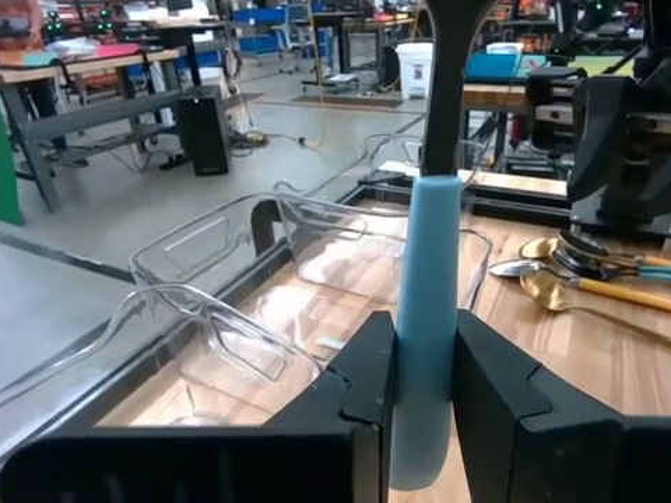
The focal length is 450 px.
I need to know if the spot at (332, 404) is closer than 3 cm to the camera. (yes/no) -> No
What's the spatial distance between the spot at (569, 375) and the blue handle at (427, 322)? Measure in centimeters. -> About 33.1 cm
Let me check the distance from the spot at (332, 404) to the spot at (260, 147). Measure in centimeters. -> About 403.7 cm
What's the 3D distance the spot at (122, 168) to the spot at (354, 330)? Measure in centimeters. -> About 373.1 cm
